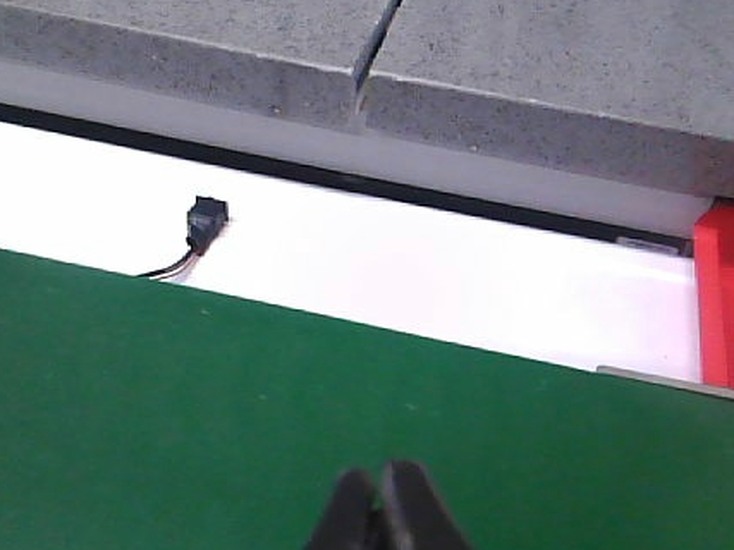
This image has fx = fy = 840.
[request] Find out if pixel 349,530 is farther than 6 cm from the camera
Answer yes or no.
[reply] Yes
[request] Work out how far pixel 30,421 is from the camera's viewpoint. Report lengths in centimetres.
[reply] About 33.8 cm
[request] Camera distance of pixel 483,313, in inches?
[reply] About 19.4 in
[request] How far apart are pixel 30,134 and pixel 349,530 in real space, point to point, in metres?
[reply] About 0.557 m
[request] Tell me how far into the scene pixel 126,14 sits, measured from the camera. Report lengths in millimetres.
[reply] About 523 mm
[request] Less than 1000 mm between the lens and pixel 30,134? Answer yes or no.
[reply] Yes
